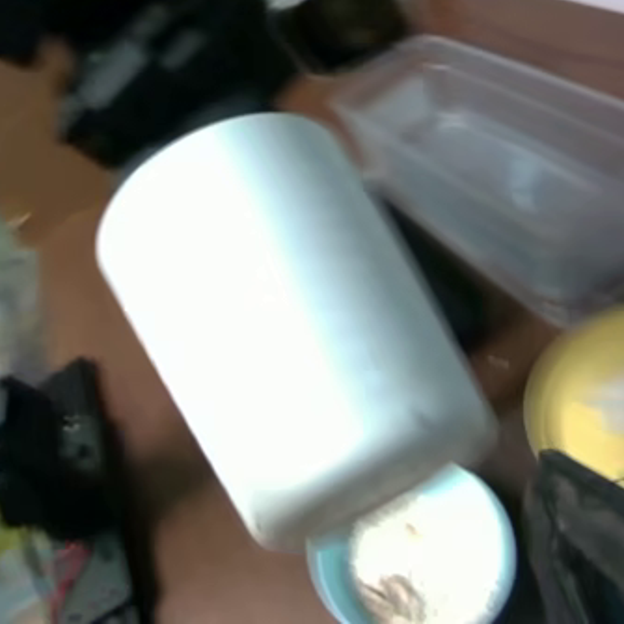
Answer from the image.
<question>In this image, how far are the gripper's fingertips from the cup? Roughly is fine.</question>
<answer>4 centimetres</answer>
